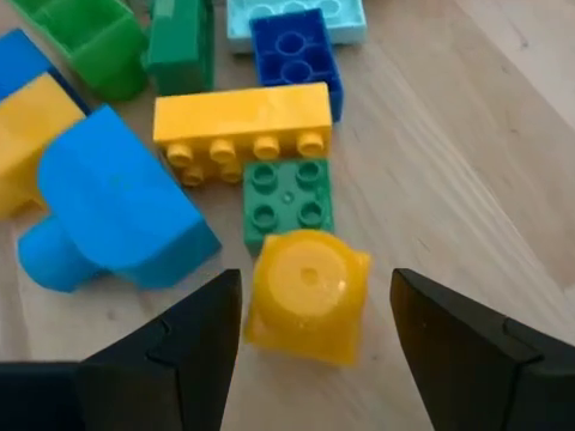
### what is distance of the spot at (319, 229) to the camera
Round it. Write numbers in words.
Thirteen centimetres

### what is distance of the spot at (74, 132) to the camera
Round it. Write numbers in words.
Fourteen centimetres

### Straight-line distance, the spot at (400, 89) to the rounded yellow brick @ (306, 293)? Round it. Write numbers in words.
Twelve centimetres

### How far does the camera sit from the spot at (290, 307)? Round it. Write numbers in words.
Nine centimetres

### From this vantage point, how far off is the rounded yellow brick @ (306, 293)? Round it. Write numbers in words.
Nine centimetres

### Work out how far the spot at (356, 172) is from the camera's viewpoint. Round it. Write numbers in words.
Sixteen centimetres

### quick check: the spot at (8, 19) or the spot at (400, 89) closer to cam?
The spot at (400, 89)

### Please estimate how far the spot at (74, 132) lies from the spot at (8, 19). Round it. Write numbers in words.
Thirteen centimetres

